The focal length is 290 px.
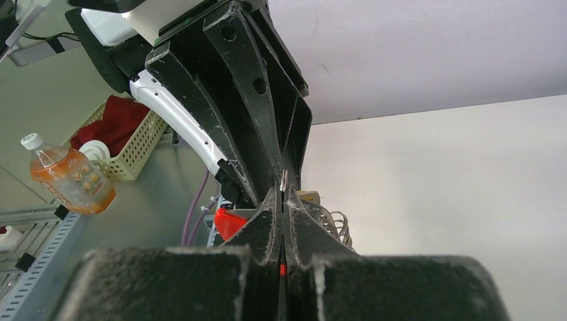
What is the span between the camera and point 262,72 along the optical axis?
6.34 inches

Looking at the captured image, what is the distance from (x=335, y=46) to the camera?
0.65 m

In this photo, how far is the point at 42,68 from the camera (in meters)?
0.79

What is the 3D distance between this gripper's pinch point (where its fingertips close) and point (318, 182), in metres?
0.45

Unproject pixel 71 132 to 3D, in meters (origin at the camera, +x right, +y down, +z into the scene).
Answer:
(-0.636, -0.085, 0.846)

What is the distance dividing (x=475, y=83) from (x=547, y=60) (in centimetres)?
14.5

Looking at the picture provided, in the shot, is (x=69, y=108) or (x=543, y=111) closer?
(x=543, y=111)

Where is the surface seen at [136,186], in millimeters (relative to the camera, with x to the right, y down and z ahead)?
(-357, 63, 683)

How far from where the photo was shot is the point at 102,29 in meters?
0.37

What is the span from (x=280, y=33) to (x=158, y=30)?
20.44 inches

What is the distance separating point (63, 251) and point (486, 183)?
833mm

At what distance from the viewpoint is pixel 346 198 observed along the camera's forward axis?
55.2 cm

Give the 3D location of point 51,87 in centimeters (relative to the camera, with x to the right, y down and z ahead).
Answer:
(-66.5, -20.8, 81.0)

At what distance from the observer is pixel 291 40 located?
64.6cm

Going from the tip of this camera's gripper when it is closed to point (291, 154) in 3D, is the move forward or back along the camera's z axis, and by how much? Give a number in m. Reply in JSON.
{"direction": "forward", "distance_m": 0.046}

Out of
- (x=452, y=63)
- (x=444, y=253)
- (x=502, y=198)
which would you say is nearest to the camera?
(x=444, y=253)

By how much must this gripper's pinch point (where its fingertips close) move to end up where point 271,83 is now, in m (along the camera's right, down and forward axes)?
(-0.008, -0.067, 0.039)

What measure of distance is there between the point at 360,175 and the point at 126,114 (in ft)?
2.16

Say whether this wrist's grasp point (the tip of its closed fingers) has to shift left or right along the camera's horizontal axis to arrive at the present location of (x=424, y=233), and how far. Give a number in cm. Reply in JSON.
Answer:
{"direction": "right", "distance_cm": 22.9}

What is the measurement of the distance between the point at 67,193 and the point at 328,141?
562 millimetres

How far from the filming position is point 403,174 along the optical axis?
565 millimetres

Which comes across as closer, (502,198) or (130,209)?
(502,198)

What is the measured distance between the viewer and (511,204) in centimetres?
47.7

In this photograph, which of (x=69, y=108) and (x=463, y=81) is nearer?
(x=463, y=81)

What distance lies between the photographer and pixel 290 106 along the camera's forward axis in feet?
0.65

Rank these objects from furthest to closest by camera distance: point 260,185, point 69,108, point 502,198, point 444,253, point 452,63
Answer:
point 69,108, point 452,63, point 502,198, point 444,253, point 260,185

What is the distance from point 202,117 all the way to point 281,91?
0.179 ft
